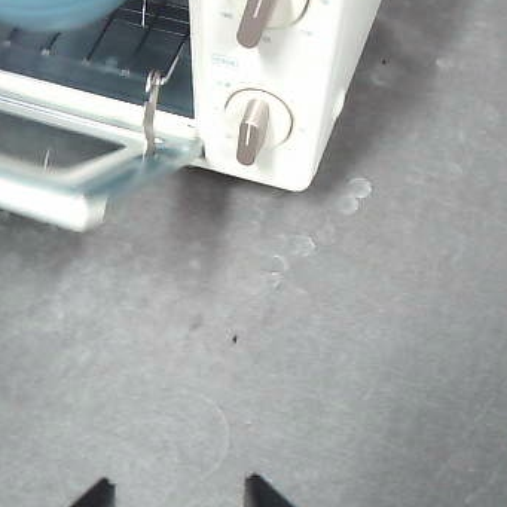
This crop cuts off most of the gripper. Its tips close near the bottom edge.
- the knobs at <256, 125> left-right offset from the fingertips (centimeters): right 4
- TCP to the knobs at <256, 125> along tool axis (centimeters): 25
